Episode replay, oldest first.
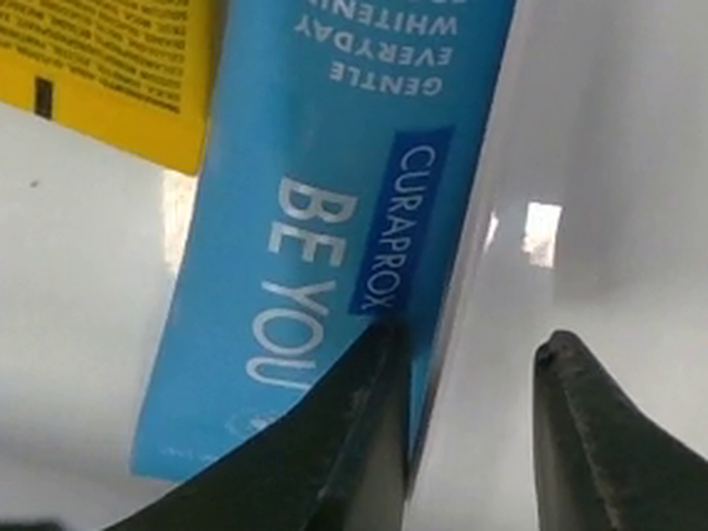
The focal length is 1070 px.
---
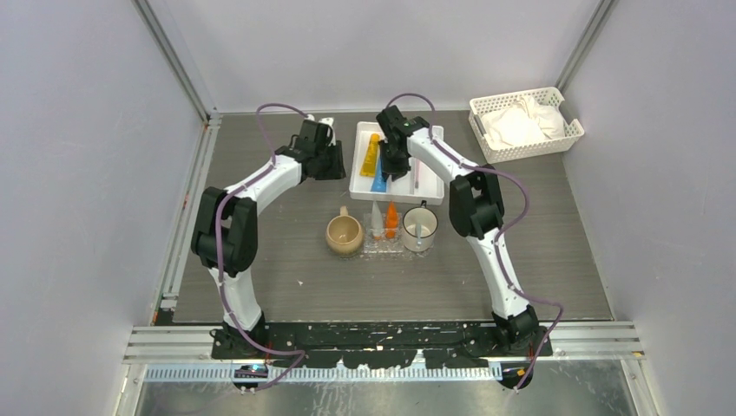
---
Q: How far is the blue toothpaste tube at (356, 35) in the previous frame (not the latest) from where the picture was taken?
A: 4.6 inches
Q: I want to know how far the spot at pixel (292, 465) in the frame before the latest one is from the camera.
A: 3.8 inches
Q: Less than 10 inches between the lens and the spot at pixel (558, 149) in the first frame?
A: Yes
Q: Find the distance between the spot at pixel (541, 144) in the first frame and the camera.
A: 5.7 inches
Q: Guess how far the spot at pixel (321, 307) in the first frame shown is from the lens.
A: 5.4 inches
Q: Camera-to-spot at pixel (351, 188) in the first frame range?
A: 5.0 inches
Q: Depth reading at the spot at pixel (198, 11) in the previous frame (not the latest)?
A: 5.2 inches
